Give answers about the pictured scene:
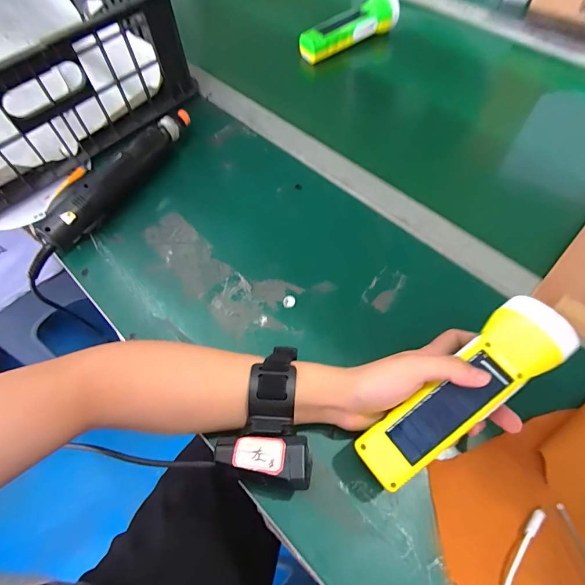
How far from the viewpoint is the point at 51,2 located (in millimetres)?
704

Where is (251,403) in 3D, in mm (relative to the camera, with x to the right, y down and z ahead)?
(-32, 85, 281)

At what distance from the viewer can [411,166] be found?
3.858 ft

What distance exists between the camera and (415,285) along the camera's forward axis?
385mm

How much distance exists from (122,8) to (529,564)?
0.672 metres

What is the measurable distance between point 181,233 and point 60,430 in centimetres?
24.3

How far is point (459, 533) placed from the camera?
0.895 feet

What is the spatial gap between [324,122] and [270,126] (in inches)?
27.64

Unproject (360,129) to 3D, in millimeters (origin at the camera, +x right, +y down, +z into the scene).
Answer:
(210, -500, 1123)

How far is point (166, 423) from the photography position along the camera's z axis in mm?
286

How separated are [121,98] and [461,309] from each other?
1.642 feet

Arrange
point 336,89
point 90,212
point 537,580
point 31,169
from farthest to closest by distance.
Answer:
point 336,89 > point 31,169 > point 90,212 > point 537,580

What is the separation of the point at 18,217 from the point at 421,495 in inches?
20.93

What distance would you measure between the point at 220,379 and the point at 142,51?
0.569m

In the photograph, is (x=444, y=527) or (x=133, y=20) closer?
(x=444, y=527)

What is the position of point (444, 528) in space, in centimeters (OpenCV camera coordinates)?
(11.4, 17.8, 27.5)

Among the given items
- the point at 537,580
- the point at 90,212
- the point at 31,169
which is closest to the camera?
the point at 537,580

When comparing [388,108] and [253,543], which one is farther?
[388,108]

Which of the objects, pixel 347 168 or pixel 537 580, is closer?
pixel 537 580

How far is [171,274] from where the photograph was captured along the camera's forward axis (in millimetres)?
400

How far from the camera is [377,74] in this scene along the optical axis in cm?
94.8

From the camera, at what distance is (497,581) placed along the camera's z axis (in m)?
0.255

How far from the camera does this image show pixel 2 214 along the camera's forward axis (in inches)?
17.57
